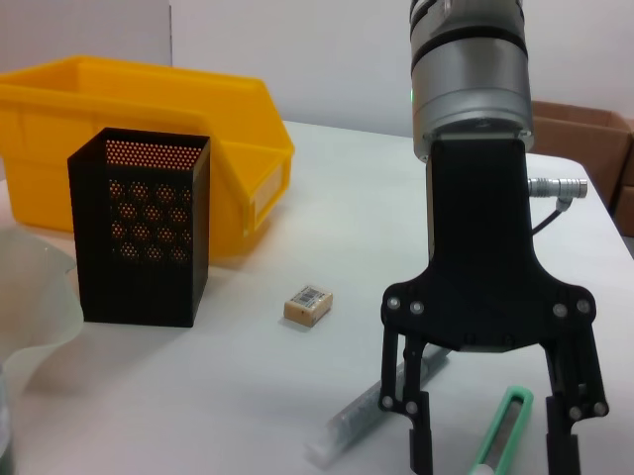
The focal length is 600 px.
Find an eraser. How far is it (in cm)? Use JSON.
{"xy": [308, 306], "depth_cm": 40.6}
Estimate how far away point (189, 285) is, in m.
0.381
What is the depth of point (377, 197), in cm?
63.8
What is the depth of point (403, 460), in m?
0.304
